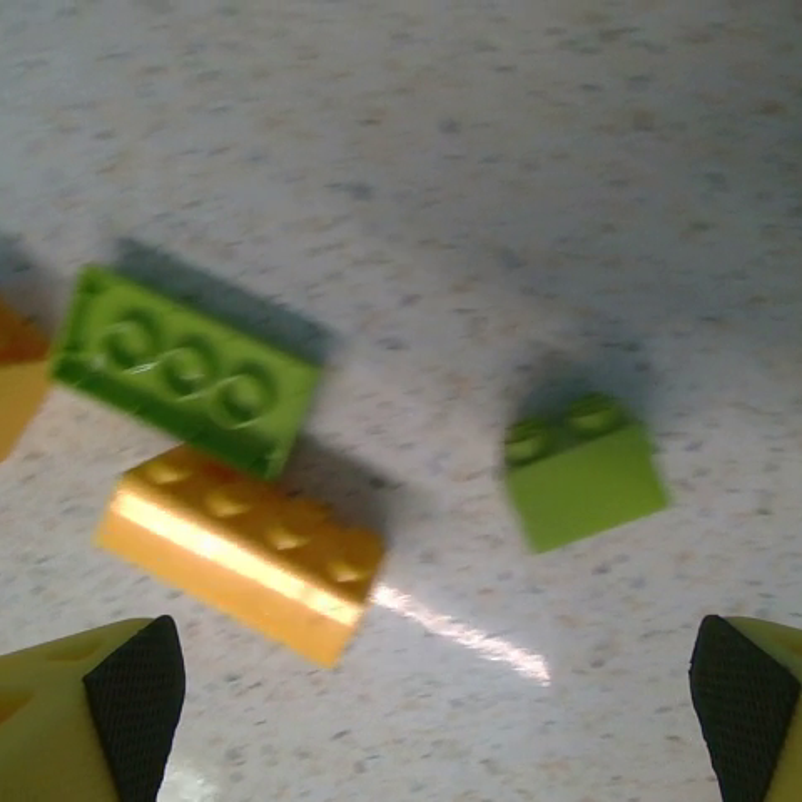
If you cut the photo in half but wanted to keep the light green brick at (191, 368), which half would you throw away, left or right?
Right.

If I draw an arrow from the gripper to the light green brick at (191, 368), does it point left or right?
Left.

